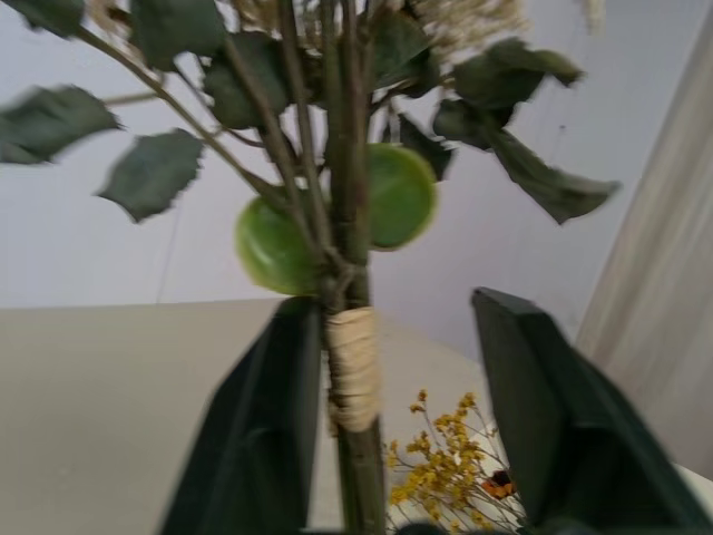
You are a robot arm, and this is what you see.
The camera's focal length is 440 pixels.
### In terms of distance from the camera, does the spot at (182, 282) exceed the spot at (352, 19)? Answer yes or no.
Yes

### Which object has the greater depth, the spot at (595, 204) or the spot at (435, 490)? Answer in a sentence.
The spot at (435, 490), it's more distant.

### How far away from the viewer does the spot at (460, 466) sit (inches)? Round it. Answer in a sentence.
I'd say 13 inches.

